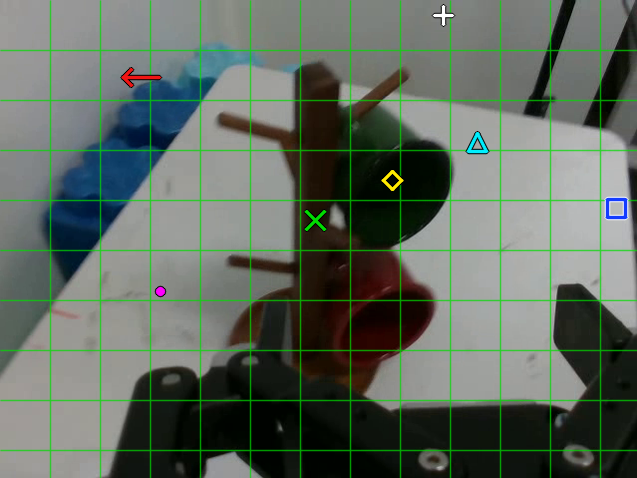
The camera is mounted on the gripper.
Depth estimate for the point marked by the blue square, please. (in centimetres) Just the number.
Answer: 74.3
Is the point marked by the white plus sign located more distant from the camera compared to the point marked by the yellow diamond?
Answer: Yep
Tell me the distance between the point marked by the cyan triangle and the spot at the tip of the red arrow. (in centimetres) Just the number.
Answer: 54.1
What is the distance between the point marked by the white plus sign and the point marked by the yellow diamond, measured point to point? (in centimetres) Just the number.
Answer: 88.6
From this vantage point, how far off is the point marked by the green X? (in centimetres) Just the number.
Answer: 43.6
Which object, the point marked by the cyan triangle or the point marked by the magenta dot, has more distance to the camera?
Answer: point marked by the cyan triangle
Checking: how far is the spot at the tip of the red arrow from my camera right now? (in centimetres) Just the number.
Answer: 93.4
